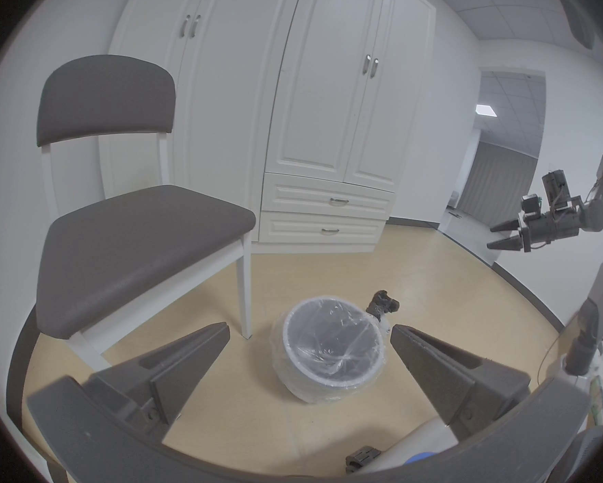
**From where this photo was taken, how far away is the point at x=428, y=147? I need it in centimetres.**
Approx. 148.8 centimetres.

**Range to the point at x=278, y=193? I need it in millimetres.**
Approx. 818 millimetres.

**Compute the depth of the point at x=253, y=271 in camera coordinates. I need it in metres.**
Approx. 0.853 metres.

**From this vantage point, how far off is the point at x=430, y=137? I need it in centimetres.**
Approx. 143.2 centimetres.

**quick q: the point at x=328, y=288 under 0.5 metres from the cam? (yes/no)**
No.

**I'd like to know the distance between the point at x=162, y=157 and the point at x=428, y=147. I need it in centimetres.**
Approx. 219.6 centimetres.

